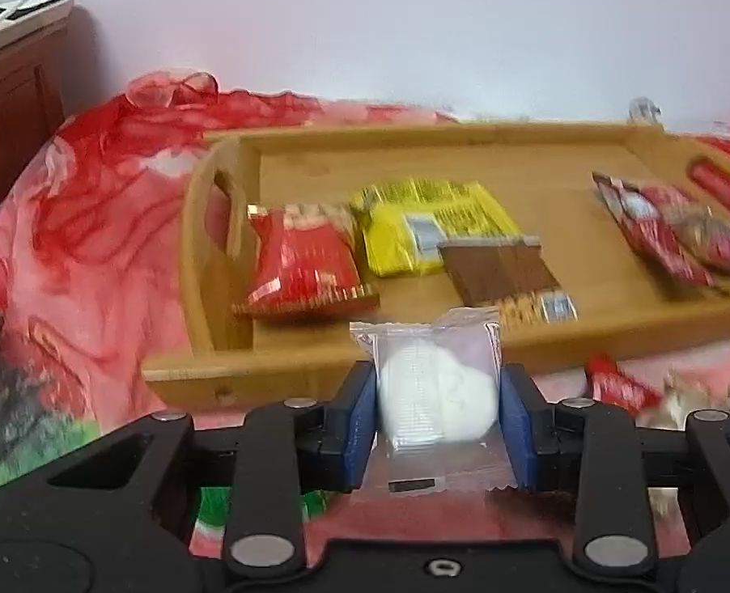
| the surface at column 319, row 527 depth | 20.2 centimeters |
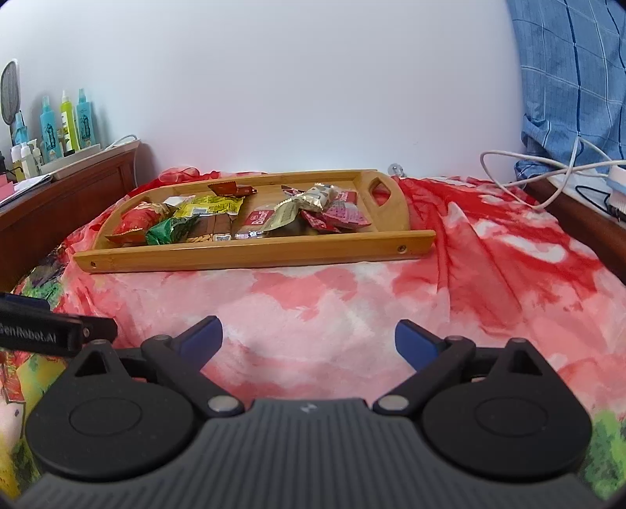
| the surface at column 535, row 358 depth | 6.3 centimeters |
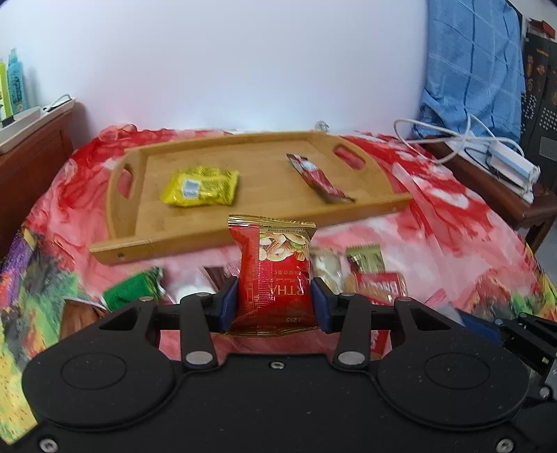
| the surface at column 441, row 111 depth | 55.4 centimeters |
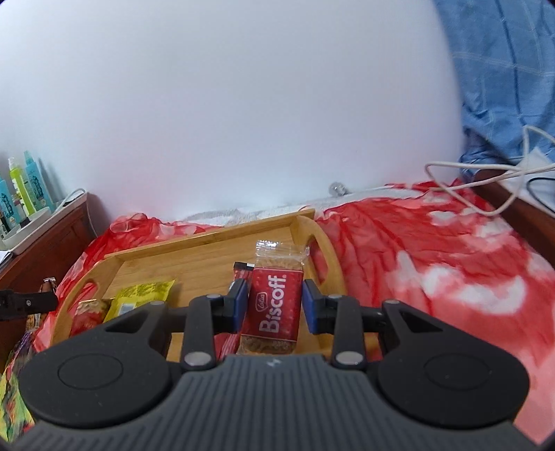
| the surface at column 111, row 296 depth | 31.6 centimeters |
